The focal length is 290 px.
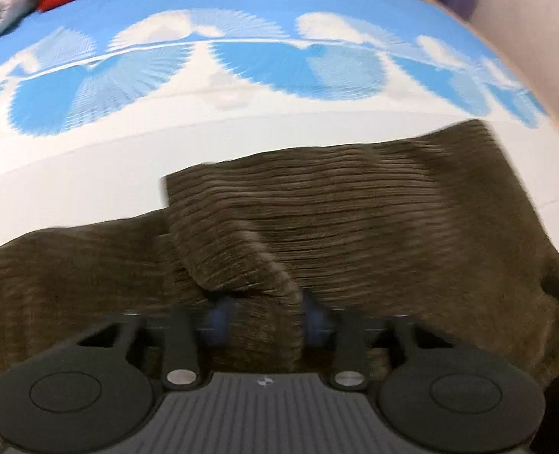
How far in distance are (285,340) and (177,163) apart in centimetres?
17.1

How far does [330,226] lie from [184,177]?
2.98 inches

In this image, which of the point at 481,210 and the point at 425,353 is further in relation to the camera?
the point at 481,210

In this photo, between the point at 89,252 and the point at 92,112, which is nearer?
the point at 89,252

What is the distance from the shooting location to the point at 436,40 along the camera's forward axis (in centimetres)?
51.2

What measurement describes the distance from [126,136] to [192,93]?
0.275 ft

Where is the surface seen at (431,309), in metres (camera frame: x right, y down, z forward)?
(0.086, 0.046, 0.139)

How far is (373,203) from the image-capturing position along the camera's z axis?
143 millimetres

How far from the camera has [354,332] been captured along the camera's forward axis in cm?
7.9

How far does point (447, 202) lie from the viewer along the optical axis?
163mm

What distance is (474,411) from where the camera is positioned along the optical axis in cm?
4.0

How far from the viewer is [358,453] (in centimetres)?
3.7

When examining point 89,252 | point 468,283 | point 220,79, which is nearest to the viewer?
point 89,252

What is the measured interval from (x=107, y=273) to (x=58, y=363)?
83 mm

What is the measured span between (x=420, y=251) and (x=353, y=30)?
0.466m

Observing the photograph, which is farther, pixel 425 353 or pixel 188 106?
pixel 188 106

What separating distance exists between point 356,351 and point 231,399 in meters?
0.036

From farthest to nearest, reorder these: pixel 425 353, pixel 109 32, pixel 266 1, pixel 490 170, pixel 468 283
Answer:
pixel 266 1 → pixel 109 32 → pixel 490 170 → pixel 468 283 → pixel 425 353

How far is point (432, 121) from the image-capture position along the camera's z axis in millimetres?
318

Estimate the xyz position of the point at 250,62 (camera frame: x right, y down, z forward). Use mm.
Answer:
(-34, -201, 306)

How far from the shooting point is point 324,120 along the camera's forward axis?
275 mm

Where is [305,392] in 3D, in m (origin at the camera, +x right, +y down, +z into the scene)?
(0.006, 0.037, 0.055)

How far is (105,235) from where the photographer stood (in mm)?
132
